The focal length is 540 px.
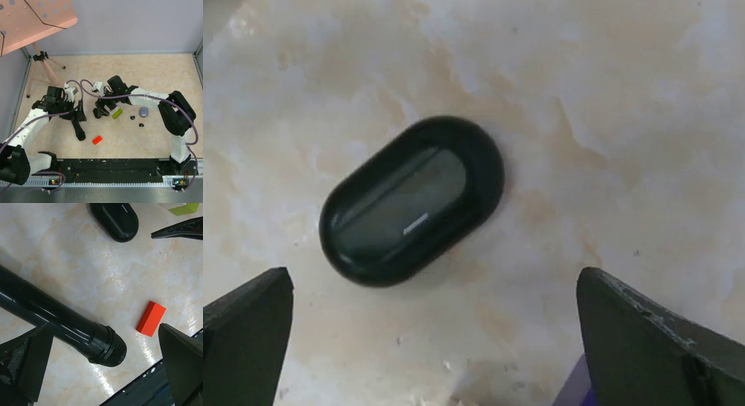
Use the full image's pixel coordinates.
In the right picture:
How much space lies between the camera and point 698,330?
0.335 ft

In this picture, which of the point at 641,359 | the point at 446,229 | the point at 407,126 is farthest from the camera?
the point at 407,126

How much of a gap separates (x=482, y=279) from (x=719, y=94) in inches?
3.88

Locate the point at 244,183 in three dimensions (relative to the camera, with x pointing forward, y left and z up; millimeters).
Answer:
(199, 86, 7)

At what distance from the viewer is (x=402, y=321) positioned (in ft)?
0.636

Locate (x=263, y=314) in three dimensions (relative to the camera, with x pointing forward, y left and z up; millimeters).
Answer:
(121, 48, -25)

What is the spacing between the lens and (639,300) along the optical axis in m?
0.119

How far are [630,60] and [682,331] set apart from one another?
107 millimetres

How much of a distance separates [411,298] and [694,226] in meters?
0.099

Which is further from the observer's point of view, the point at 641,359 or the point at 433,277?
the point at 433,277

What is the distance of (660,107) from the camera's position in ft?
0.592

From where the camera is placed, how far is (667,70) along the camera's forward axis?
0.180m

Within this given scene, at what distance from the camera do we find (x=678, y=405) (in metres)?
0.088

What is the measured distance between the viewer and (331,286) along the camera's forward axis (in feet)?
0.645

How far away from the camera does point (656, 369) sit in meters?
0.096

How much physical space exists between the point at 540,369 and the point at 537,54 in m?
0.108

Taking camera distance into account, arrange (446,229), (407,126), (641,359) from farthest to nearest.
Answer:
(407,126) > (446,229) > (641,359)

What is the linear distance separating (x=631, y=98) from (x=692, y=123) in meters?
0.021

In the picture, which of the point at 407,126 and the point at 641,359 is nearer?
the point at 641,359

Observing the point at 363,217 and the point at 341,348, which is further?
the point at 341,348

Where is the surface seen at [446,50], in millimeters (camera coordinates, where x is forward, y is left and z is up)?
(188, 10, 53)

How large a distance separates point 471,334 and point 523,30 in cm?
10.6

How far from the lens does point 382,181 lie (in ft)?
0.557
